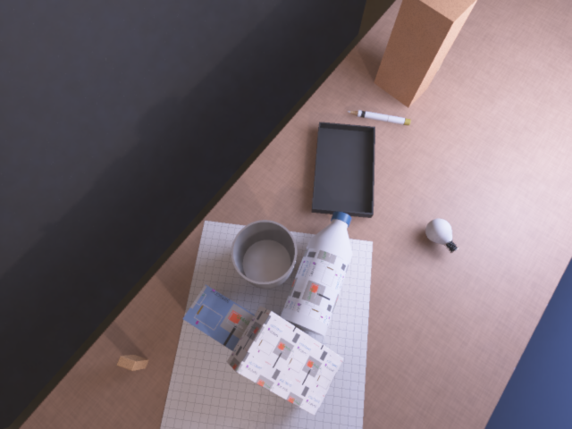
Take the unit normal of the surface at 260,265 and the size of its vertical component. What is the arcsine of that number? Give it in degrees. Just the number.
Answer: 90
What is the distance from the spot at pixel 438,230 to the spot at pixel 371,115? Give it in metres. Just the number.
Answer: 0.24
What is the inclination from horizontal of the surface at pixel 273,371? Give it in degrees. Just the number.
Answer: 30
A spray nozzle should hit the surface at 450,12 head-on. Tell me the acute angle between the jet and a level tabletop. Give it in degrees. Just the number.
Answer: 90
